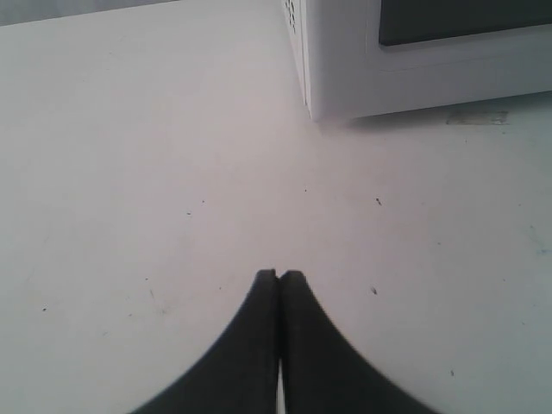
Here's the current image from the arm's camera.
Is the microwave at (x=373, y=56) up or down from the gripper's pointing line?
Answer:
up
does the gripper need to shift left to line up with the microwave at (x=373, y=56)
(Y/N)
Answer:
N
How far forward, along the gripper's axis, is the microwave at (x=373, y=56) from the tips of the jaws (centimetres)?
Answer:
24
